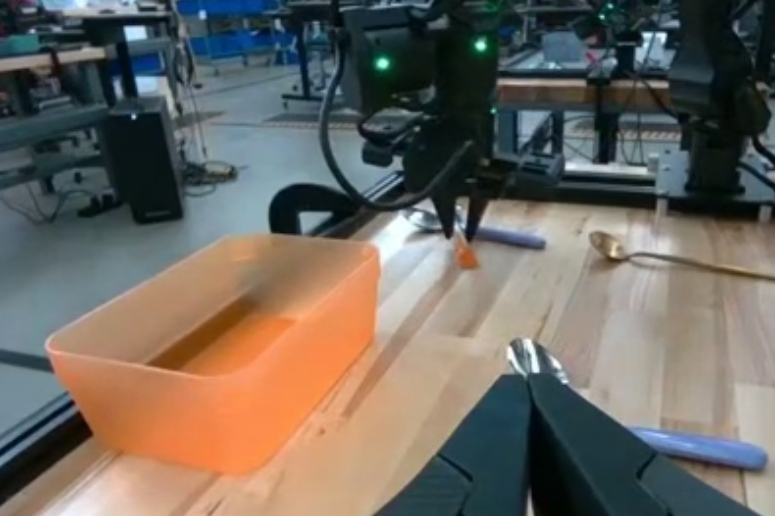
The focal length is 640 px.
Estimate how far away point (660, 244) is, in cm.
62.1
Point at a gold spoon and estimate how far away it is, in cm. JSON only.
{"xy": [607, 242], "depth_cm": 60.0}
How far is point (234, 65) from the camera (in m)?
5.319
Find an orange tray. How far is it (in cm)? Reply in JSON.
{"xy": [197, 330], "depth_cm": 45.2}
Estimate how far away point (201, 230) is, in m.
3.230
